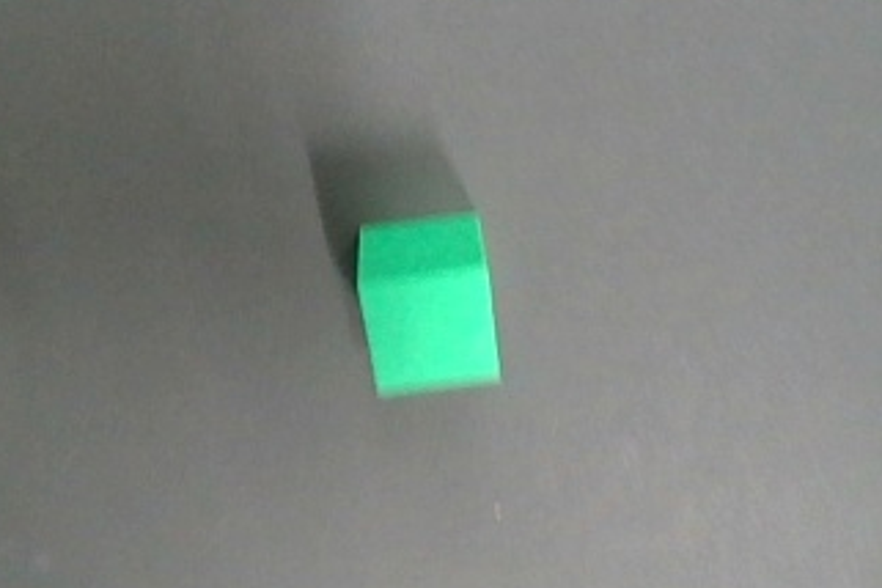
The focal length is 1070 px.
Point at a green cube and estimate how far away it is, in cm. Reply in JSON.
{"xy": [424, 265], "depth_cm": 29.2}
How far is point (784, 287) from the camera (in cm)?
32.7
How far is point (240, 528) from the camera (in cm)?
37.0
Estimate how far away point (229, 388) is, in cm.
34.0
